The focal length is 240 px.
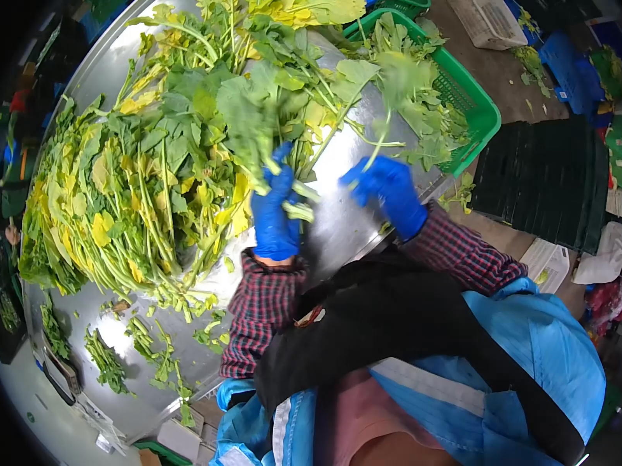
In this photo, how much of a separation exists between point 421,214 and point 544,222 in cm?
93.5

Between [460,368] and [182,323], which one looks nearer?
[460,368]

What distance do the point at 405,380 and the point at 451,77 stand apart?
3.073ft

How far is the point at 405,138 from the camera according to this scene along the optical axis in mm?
458

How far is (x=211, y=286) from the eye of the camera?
515mm

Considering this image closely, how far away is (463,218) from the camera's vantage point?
50.99 inches

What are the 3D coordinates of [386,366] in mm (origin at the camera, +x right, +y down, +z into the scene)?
(52, 96, 147)

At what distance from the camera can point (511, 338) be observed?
0.123 metres

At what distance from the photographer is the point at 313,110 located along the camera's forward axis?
0.434m

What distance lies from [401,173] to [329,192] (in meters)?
0.213

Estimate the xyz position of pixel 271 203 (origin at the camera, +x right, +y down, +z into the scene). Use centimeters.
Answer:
(-5.1, -3.7, 30.2)

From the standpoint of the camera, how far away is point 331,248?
51.3 centimetres

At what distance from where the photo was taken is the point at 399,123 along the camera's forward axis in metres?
0.455

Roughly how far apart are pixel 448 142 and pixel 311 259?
65.2cm

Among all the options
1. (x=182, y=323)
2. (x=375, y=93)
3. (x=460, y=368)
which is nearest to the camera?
(x=460, y=368)

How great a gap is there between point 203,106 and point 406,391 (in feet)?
1.581

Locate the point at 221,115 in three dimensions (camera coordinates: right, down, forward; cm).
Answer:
(-16.7, -21.0, 37.5)

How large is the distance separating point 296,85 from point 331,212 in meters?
0.267

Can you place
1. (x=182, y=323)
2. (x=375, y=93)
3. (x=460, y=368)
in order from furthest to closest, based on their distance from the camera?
(x=182, y=323) > (x=375, y=93) > (x=460, y=368)

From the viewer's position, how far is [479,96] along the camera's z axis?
567mm

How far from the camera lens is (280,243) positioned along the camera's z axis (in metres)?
0.300
